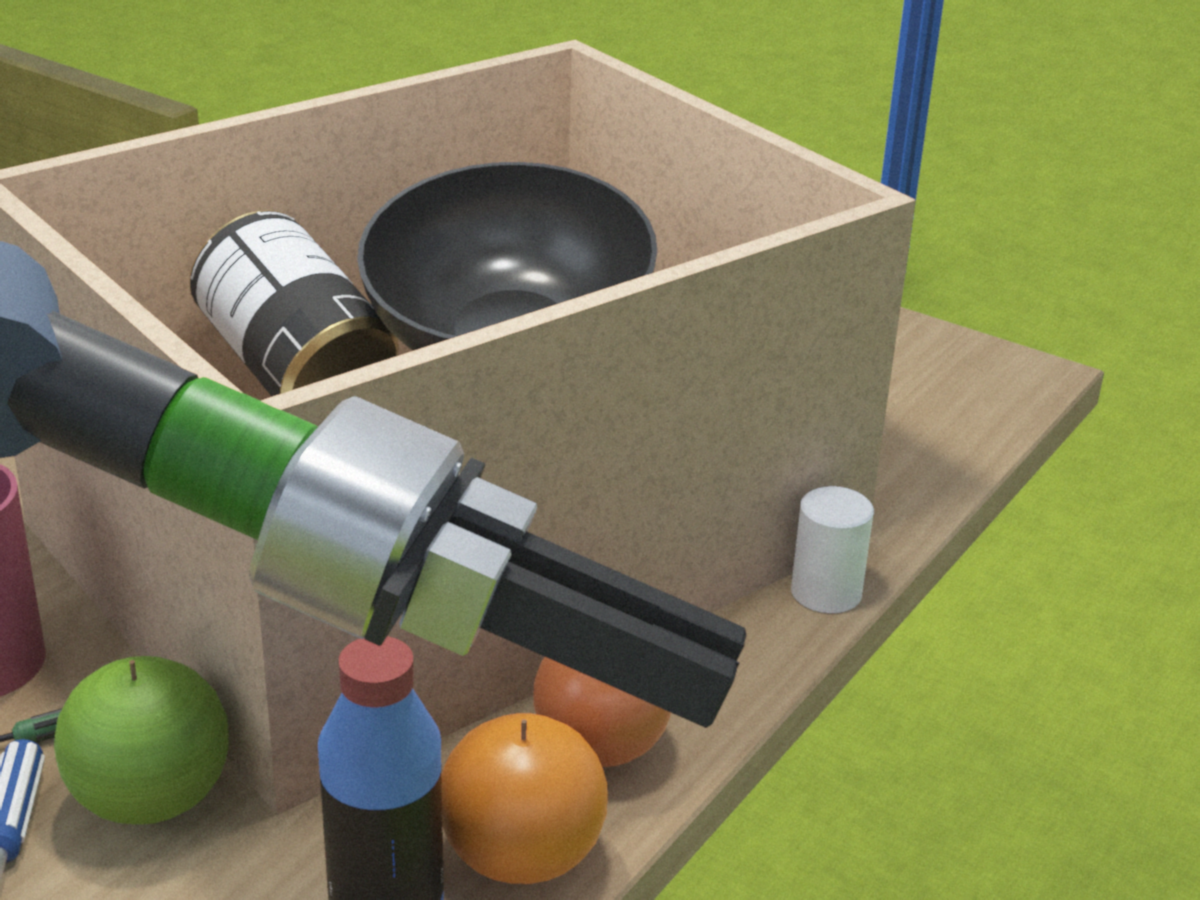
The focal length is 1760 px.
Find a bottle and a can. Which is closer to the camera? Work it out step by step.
Bottle: pixel (381, 781), depth ≈ 71.9 cm
Can: pixel (285, 304), depth ≈ 94.0 cm
Compare the depths: 71.9 < 94.0
Closer: bottle
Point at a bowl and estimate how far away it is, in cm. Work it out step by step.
Location: (497, 247)
Opposite edges: (363, 282), (628, 196)
Span in pixels = √((628 - 363)² + (282 - 196)²) = 279 px
Physical span ≈ 15.6 cm
Distance from the camera = focal length · physical span / span in pixels = 1760 · 15.6 / 279 = 98.4 cm
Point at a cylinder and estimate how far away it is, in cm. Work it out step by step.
Location: (831, 549)
Opposite edges: (824, 612), (839, 487)
Span in pixels = √((839 - 824)² + (612 - 487)²) = 126 px
Physical span ≈ 7.1 cm
Distance from the camera = focal length · physical span / span in pixels = 1760 · 7.1 / 126 = 99.2 cm
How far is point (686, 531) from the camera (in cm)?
94.4
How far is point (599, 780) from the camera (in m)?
0.796
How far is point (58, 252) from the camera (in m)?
0.853
